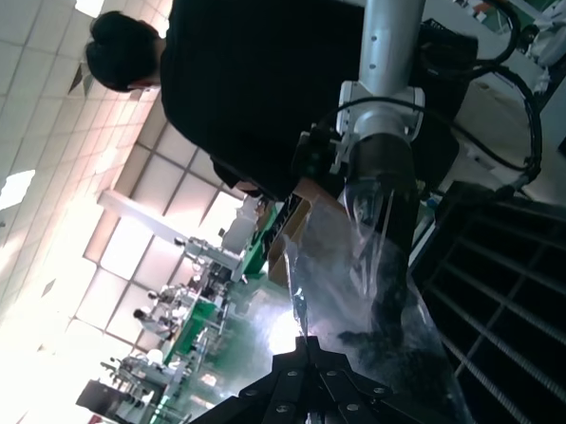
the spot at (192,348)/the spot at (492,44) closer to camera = The spot at (492,44).
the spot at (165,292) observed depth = 22.7 ft.
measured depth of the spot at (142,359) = 22.4 ft.
